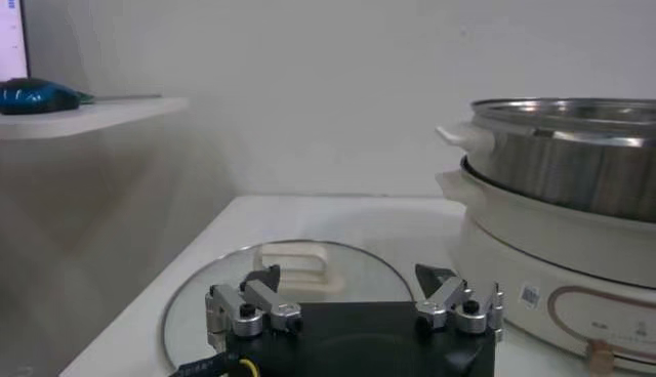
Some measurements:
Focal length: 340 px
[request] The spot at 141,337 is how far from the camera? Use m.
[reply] Somewhere near 0.345m.
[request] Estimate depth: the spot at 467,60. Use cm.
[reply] Somewhere near 63.0cm.
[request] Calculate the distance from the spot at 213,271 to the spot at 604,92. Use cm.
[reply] approx 76.2cm
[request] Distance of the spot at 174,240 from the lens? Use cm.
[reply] I'd say 79.6cm.
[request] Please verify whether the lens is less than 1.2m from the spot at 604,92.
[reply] yes
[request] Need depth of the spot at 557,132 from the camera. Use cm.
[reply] That's 27.3cm.
